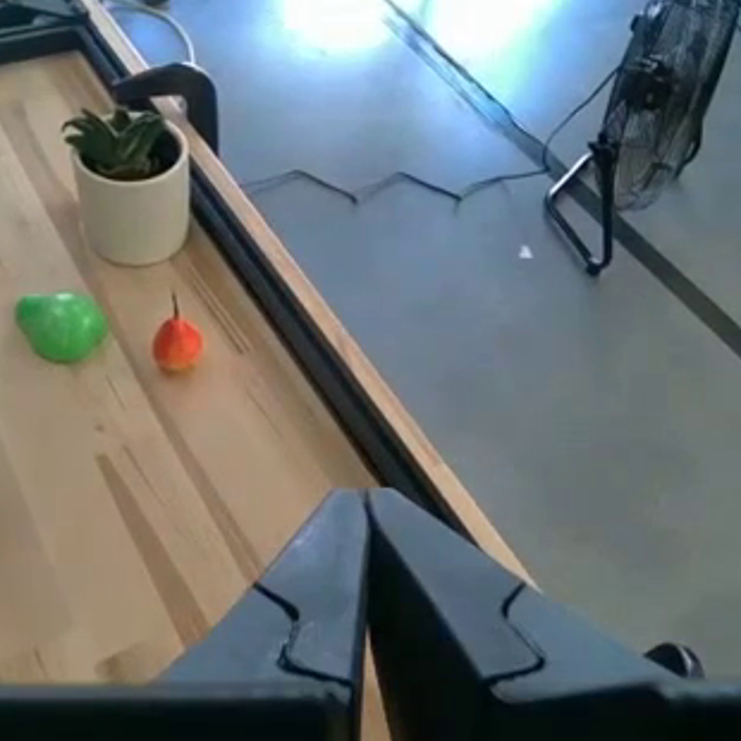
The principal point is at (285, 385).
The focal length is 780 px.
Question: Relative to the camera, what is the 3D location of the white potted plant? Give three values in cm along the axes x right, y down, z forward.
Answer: (-11.1, -15.6, 50.0)

